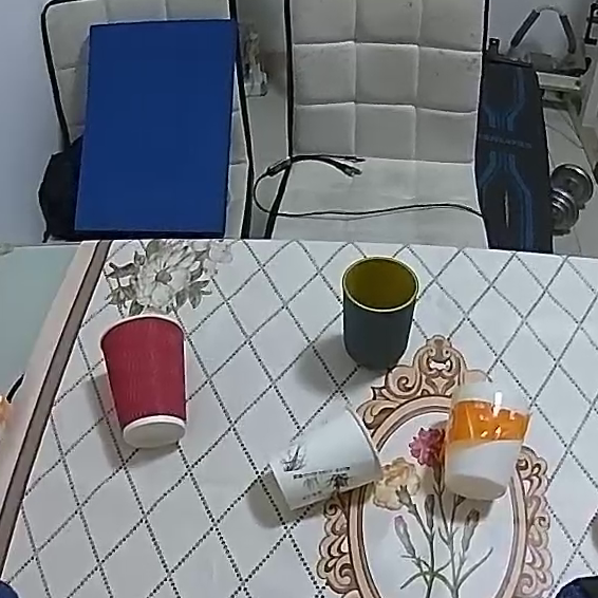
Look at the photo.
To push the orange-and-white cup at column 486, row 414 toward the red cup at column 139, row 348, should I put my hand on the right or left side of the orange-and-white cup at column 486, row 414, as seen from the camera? right
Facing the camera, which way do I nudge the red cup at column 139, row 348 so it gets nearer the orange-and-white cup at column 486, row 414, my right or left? left
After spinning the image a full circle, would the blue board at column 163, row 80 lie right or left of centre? left
